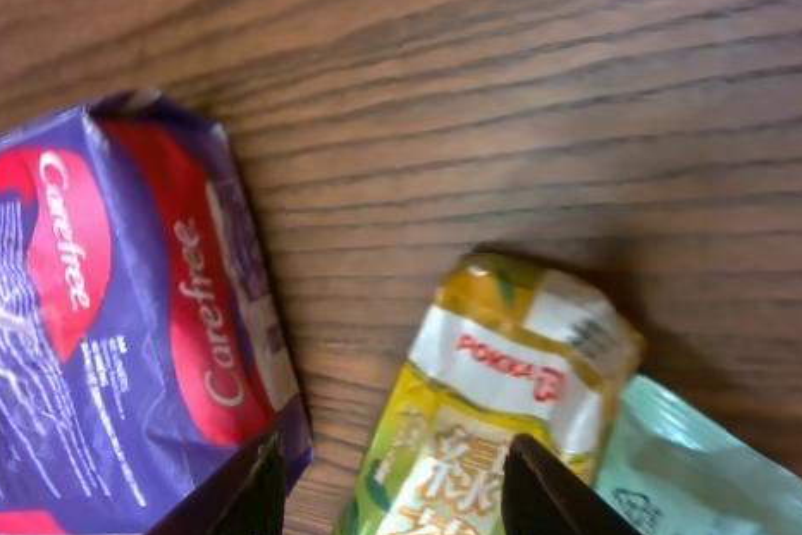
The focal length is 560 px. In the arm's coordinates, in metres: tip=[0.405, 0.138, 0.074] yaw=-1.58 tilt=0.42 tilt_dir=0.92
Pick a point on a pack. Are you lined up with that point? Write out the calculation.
Pack: pixel (534, 356)
Going straight down, the gripper lands at: (441, 387)
Gap right in the image ≈ 0.019 m
Gap up in the image ≈ 0.008 m
Image right, in the arm's axes = (cos(yaw), sin(yaw)) = (cos(-1.58), sin(-1.58)) = (-0.009, -1.000)
Image up, in the arm's axes = (-sin(yaw), cos(yaw)) = (1.000, -0.009)
Move = gap right × image right + gap up × image up = 0.019 × (-0.009, -1.000) + 0.008 × (1.000, -0.009) = (0.008, -0.019) m
Goal = tip + move = (0.405, 0.138) + (0.008, -0.019) = (0.413, 0.119) m
Length of the move = √(0.008² + (-0.019)²) = 0.021 m
Lined up (within 0.02 m)? 0.021 ≥ 0.02, so no
